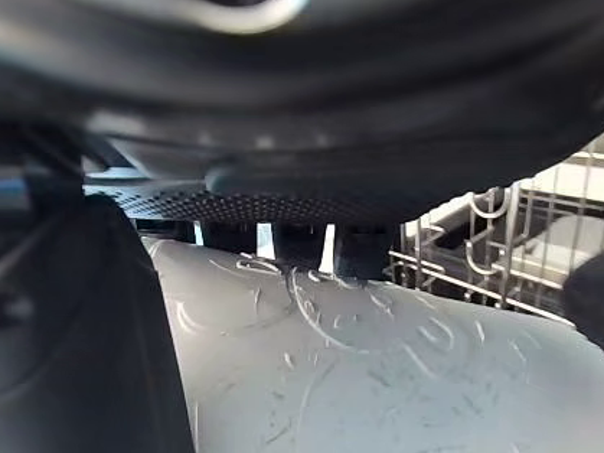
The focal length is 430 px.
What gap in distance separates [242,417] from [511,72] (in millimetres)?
70

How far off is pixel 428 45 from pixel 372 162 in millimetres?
18

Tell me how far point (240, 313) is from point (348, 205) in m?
0.033

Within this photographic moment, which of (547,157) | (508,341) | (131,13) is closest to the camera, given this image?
(131,13)

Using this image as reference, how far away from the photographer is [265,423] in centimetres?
8.1

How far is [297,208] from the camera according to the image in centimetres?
7.9

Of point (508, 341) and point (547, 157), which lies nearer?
point (547, 157)

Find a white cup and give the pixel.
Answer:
(404,450)

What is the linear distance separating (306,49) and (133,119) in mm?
22

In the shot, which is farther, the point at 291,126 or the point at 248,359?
the point at 248,359

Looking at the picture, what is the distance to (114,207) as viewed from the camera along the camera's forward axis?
0.062 meters

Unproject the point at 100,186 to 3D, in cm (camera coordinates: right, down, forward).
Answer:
(-3.1, -0.6, 6.7)

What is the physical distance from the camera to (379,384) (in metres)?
0.086

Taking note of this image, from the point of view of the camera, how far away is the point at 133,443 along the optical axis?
59 millimetres

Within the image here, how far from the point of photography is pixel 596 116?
60mm

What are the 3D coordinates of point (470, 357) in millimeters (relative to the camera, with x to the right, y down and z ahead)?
(36, 28, 92)

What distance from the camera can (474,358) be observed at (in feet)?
0.302

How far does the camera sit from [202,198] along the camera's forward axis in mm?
75
